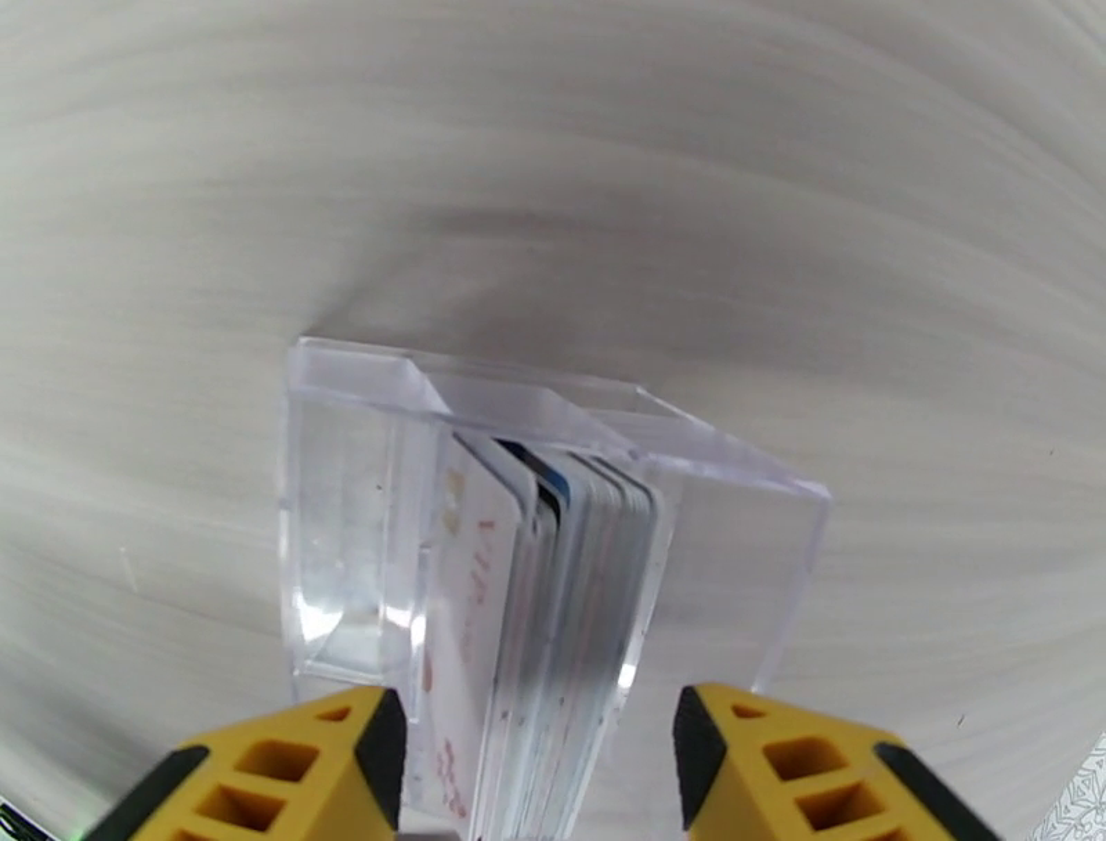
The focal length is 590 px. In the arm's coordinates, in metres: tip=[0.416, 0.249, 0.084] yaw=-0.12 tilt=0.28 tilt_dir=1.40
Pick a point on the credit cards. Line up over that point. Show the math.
Credit cards: pixel (484, 583)
Going straight down, the gripper lands at: (564, 713)
Error right in the image ≈ -0.013 m
Error up in the image ≈ 0.022 m
Image right, in the arm's axes = (cos(yaw), sin(yaw)) = (cos(-0.12), sin(-0.12)) = (0.993, -0.120)
Image up, in the arm's axes = (-sin(yaw), cos(yaw)) = (0.120, 0.993)
Move = error right · image right + error up · image up = -0.013 · (0.993, -0.120) + 0.022 · (0.120, 0.993) = (-0.010, 0.023) m
Target = tip + move = (0.416, 0.249) + (-0.010, 0.023) = (0.406, 0.272) m
Distance to move = √((-0.010)² + 0.023²) = 0.025 m
Lined up before the move (within 0.02 m)? 0.025 ≥ 0.02, so no
